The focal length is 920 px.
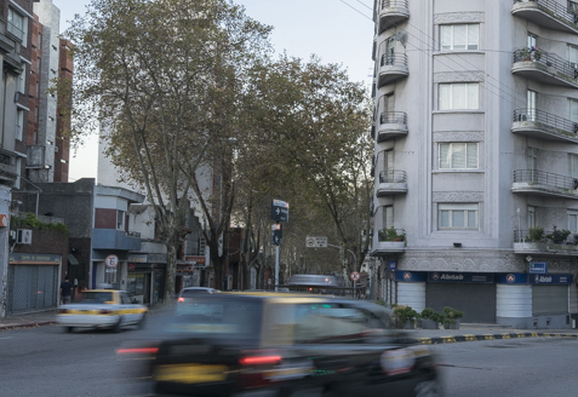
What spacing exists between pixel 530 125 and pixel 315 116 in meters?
11.8

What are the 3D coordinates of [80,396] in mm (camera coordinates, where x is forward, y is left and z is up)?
(12827, 2786, -2650)

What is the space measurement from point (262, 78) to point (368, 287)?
20.3 m

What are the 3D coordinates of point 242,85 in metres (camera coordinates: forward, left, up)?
(45.63, 2.27, 5.65)

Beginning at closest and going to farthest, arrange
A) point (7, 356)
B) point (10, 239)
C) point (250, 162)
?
point (7, 356) < point (10, 239) < point (250, 162)

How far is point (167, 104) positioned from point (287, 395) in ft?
126

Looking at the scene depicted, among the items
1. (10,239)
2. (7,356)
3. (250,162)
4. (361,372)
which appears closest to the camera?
(361,372)

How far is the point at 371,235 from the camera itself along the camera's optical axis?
5610 cm

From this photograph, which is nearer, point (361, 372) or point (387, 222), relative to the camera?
point (361, 372)

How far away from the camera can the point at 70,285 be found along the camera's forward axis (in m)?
53.2

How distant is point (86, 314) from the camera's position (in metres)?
28.5

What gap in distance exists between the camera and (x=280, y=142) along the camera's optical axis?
48845 millimetres

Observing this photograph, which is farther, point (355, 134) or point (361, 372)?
point (355, 134)

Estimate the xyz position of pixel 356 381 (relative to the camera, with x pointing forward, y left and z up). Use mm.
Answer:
(9336, -691, -1838)

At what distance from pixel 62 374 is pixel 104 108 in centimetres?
3095

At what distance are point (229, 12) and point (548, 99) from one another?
17.4 m

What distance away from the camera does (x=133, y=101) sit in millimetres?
44946

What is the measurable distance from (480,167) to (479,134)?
160 cm

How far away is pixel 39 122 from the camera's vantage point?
68.3 metres

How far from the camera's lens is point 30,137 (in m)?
65.0

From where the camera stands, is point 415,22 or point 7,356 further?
point 415,22

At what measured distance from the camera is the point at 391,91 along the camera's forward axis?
47324 mm

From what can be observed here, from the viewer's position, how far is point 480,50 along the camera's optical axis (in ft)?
146
